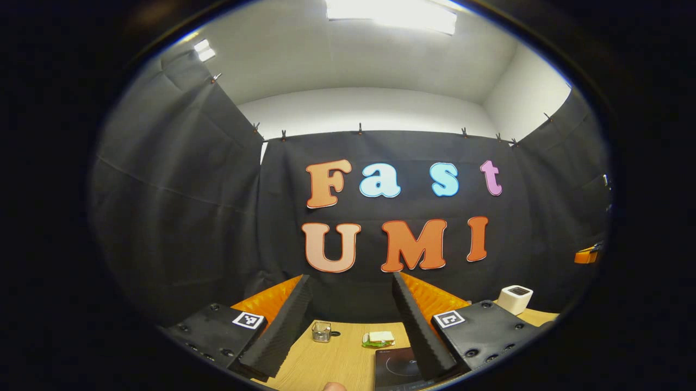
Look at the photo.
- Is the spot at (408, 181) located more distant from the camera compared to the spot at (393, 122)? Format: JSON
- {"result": false}
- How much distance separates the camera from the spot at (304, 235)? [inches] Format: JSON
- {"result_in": 36.0}
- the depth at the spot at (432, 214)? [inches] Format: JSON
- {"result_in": 32.2}
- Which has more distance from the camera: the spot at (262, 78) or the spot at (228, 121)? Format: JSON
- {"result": "spot at (262, 78)"}
